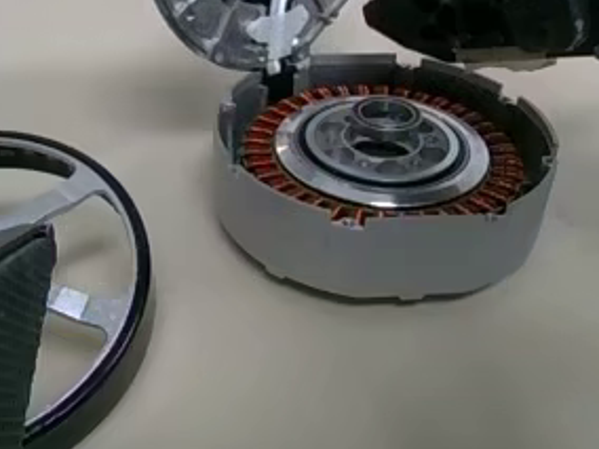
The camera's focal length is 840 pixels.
Prompt: What is the distance between the camera and the housing at <387, 163>?
[A] 22.2 cm
[B] 15.0 cm
[C] 32.9 cm
Response: A

Prompt: How much is the distance from point <209, 359> to the housing at <387, 163>?
[A] 4.4 cm
[B] 1.8 cm
[C] 7.0 cm
[D] 2.8 cm
Response: C

Prompt: Could you estimate how far point <79, 367> is from the camera?
[A] 66.9 cm
[B] 35.7 cm
[C] 19.1 cm
Response: C

